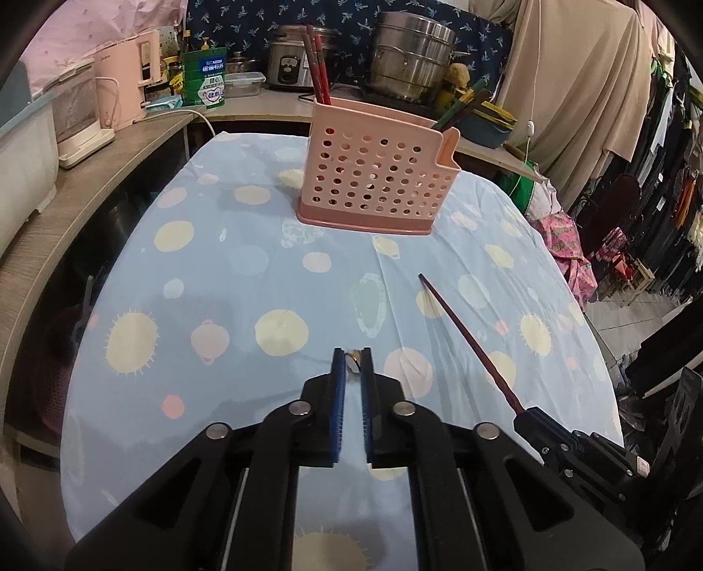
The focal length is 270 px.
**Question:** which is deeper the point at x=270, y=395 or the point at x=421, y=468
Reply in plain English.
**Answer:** The point at x=270, y=395 is the farther one.

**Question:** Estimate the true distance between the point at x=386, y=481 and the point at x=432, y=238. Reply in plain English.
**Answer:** 0.297 m

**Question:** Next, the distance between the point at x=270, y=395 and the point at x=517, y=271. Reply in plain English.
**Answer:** It comes to 0.369 m.

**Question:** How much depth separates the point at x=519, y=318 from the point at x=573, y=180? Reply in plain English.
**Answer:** The point at x=573, y=180 sits 0.642 m further back.

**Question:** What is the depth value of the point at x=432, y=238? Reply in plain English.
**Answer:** The point at x=432, y=238 sits about 0.354 m away.

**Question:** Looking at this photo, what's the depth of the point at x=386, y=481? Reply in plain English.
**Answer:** Maybe 0.162 m.

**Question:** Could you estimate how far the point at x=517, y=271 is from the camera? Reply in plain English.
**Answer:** It's 0.354 m away.

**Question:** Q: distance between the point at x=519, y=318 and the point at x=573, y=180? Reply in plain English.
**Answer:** It comes to 1.236 m.

